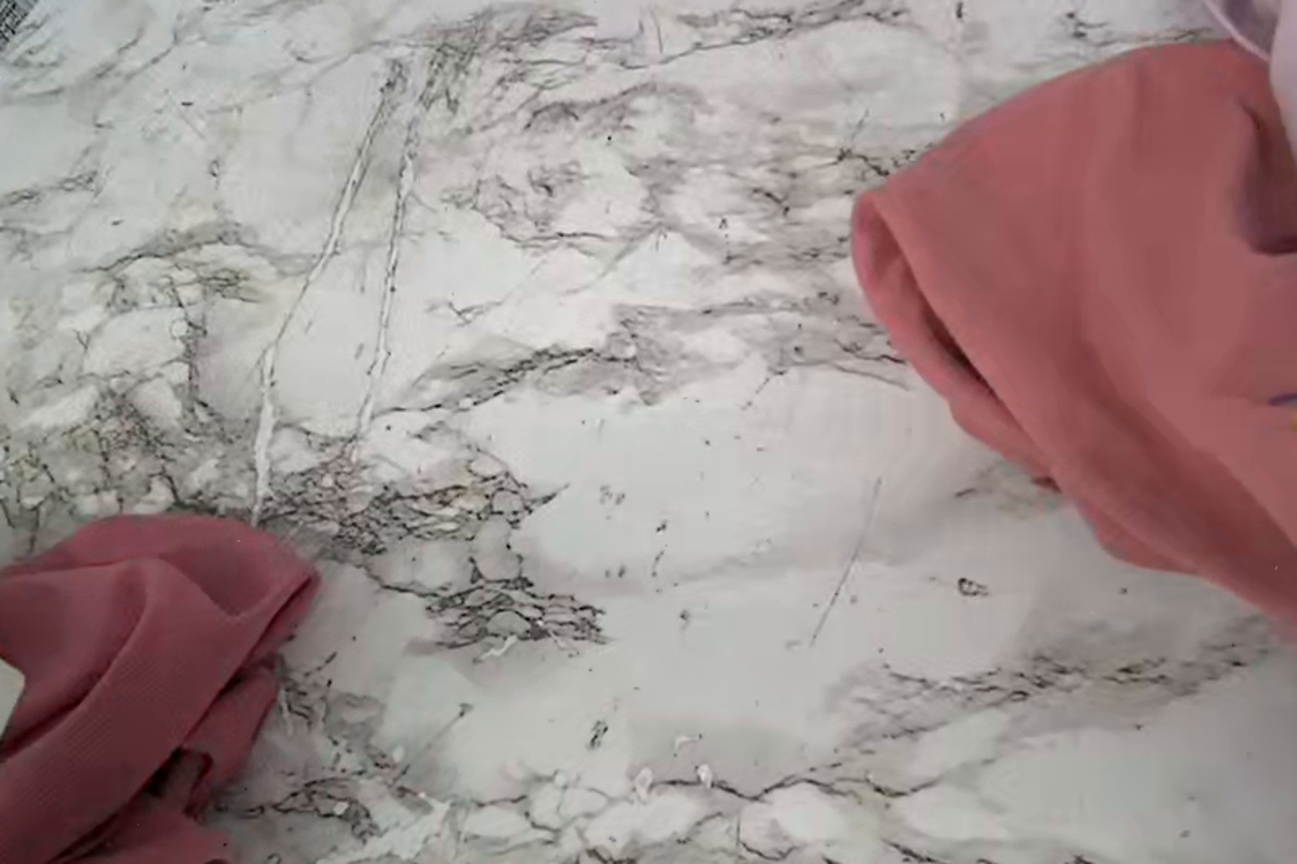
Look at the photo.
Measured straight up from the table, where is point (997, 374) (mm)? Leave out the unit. 51
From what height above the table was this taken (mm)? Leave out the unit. 288
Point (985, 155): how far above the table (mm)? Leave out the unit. 49
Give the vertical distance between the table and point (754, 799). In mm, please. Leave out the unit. 0
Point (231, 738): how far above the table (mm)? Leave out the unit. 15
